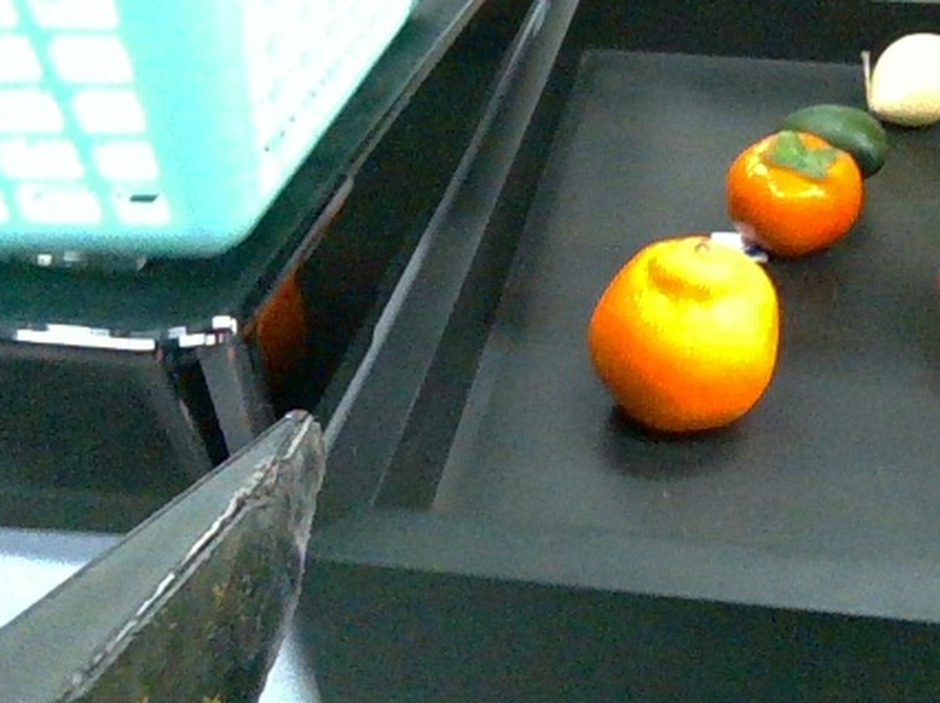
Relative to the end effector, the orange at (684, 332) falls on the right.
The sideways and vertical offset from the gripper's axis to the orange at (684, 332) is 3.6 cm right and 17.4 cm down.
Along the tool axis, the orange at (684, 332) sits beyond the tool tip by 27.6 cm.
